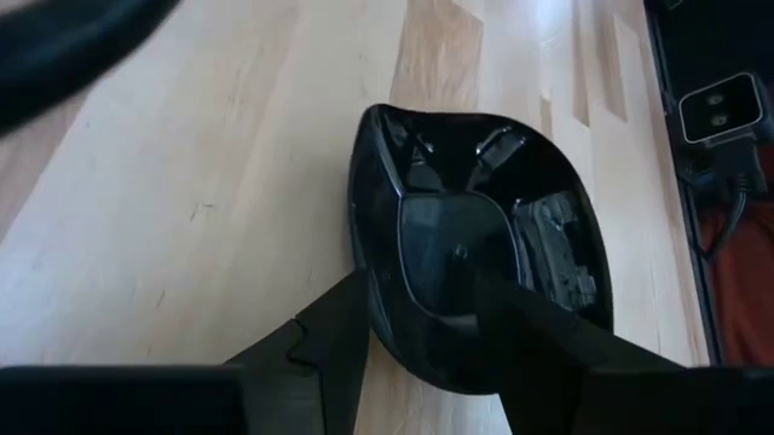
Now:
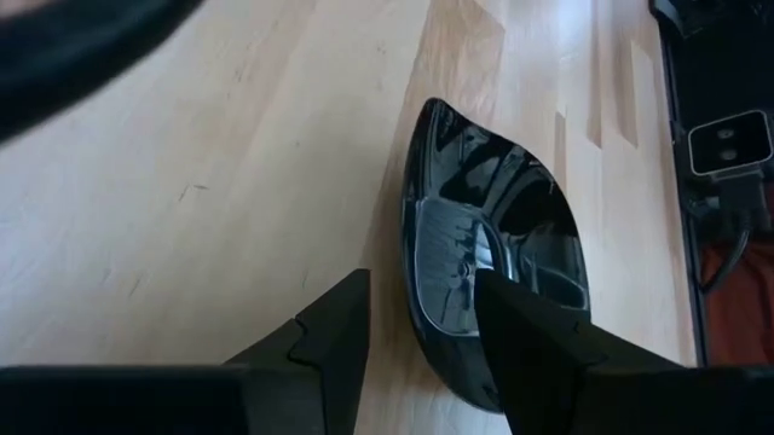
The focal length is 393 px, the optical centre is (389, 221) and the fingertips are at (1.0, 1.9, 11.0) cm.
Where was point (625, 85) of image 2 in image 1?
[611, 61]
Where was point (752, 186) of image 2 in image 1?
[746, 149]
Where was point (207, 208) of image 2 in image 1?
[216, 224]
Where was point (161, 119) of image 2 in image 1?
[167, 145]
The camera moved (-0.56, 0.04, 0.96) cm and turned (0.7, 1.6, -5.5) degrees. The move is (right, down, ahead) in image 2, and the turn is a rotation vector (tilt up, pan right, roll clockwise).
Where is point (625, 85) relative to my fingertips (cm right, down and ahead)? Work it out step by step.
Match in image 1: (611, 61)
Lens distortion: small
Without the rotation = (611, 61) rotated by (-0.7, -1.6, 5.5) degrees = (609, 90)
Shift in x = 609 - 625 = -16 px
Pixels from centre = 609 - 389 = 220 px
Depth = (focal length * move right - pixels from centre * move ahead) / shift = (393 * (-0.56) - 220 * 0.96) / (-16) = (-220.08 - 211.2) / (-16) = -431.28 / (-16) = 27.0 cm
Right of the camera ≈ 16.5 cm
Down from the camera ≈ -9.4 cm
Offset = (right, down, depth) - fingertips = (16.5, -9.4, 27.0) - (1.0, 1.9, 11.0) = (15.5, -11.3, 16.0) cm
Is that point where the fingertips would close? no
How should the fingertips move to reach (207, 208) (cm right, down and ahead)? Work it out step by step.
Match in image 1: (216, 224)
Lens distortion: small
Without the rotation = (216, 224) rotated by (-0.7, -1.6, 5.5) degrees = (203, 212)
Shift in x = 203 - 207 = -4 px, too small to triangulate
Depth ≈ 9.5 cm
Right of the camera = (x - centre x) * depth / focal length = (207 - 389) * 9.5 / 393 = -4.4 cm
Down from the camera = (y - centre y) * depth / focal length = (208 - 221) * 9.5 / 393 = -0.3 cm
Offset = (right, down, depth) - fingertips = (-4.4, -0.3, 9.5) - (1.0, 1.9, 11.0) = (-5.4, -2.2, -1.5) cm
Is that point where the fingertips would close? no
